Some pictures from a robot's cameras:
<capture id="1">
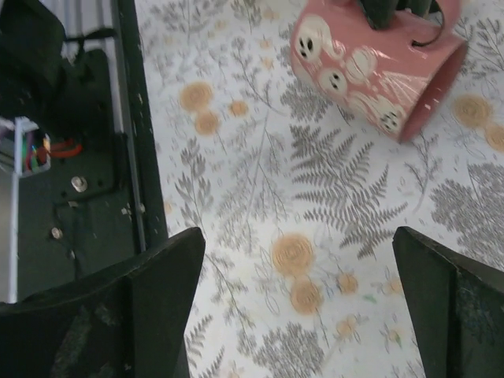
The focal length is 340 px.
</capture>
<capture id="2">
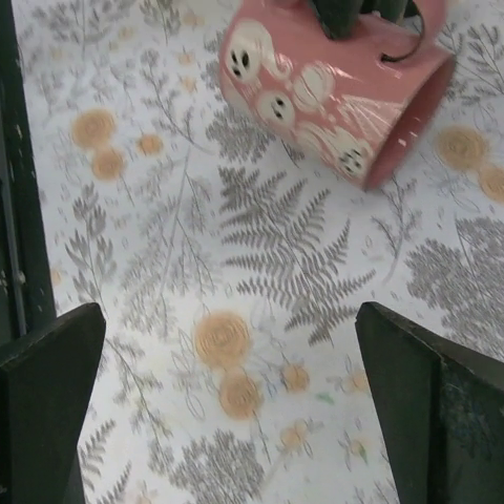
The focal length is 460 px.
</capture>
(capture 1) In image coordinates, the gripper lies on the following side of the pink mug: left.
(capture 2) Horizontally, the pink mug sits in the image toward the right.
